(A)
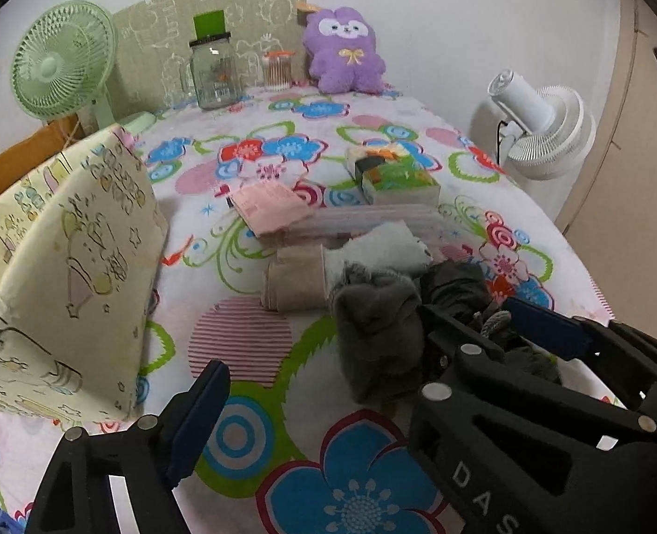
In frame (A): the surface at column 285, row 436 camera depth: 11.0 cm
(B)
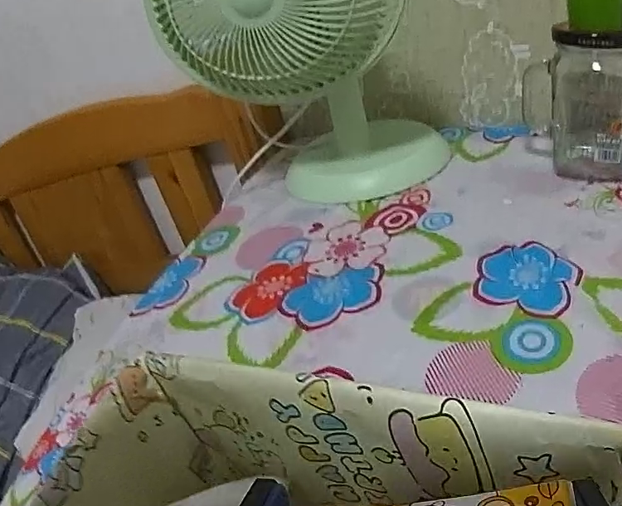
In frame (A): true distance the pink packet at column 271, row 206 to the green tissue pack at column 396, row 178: 9.0 cm
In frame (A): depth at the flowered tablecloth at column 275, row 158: 26.9 cm
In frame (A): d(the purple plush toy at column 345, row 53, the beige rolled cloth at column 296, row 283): 44.9 cm
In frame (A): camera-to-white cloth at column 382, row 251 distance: 14.9 cm
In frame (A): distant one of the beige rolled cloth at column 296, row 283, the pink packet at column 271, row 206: the pink packet
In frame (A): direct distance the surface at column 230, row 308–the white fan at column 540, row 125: 71.9 cm
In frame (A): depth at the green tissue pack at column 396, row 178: 19.5 cm
